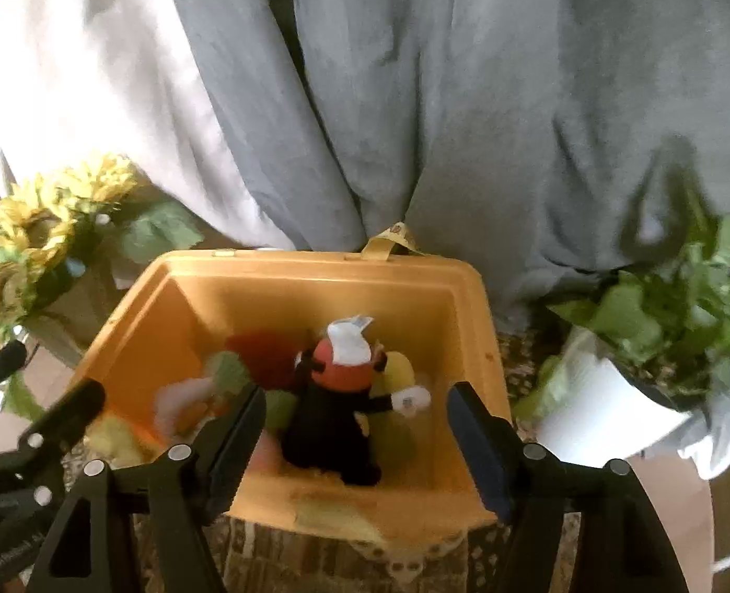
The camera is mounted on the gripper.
### How much farther into the scene does the surface at column 549, row 187 lie than the surface at column 545, row 154? Measure in millimetres. No need to be exact. Digits only.
90

### How much farther into the scene does the surface at column 505, row 359 lie than the surface at column 130, row 83? Measure in millimetres. No need to be exact. Digits only.
136

### Say the depth of the surface at column 429, row 176. Measure in millimetres. No need to be exact. Digits only.
224

### Which of the surface at column 626, row 351 or the surface at column 497, row 222 is the shorter distance from the camera?
surface at column 626, row 351

### Say how far the surface at column 505, row 359 is from the surface at column 130, row 83. Measure in millimetres. No need to be exact. Digits only.
500

